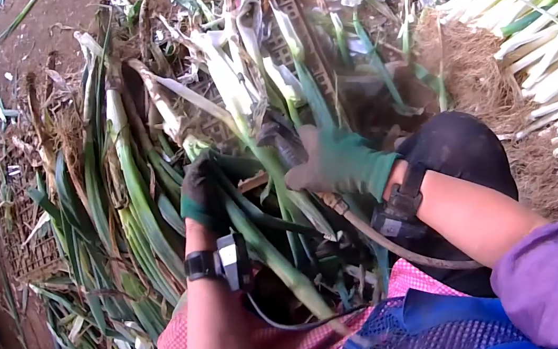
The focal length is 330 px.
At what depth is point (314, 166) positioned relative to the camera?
393 mm

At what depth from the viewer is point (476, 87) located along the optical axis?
2.153 feet

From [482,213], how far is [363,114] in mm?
580

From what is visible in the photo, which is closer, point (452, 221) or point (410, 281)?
point (452, 221)

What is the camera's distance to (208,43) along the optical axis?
617mm

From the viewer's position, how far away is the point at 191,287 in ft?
1.303

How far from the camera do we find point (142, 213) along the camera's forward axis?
57.5cm

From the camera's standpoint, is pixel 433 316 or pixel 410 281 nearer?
pixel 433 316

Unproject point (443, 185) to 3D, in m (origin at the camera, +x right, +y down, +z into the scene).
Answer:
(0.182, 0.015, 0.330)

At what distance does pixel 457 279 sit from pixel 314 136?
27.8 cm

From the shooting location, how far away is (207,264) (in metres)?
0.399

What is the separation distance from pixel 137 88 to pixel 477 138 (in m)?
0.661

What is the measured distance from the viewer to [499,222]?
0.956 ft

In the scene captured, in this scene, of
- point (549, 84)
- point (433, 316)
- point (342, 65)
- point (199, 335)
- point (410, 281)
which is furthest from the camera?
point (342, 65)

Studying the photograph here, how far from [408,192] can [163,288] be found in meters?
0.534

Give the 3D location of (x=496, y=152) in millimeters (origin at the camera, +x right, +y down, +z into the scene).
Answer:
(275, -26, 347)

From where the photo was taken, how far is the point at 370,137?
80.9 cm

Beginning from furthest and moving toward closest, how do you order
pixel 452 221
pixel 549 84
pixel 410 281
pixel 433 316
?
pixel 549 84, pixel 410 281, pixel 452 221, pixel 433 316

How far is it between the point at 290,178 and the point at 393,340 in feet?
0.744

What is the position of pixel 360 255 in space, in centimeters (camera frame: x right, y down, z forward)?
(18.9, 19.5, 74.4)

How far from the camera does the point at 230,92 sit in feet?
1.919

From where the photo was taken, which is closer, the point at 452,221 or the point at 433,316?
the point at 433,316

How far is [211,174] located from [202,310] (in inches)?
7.31
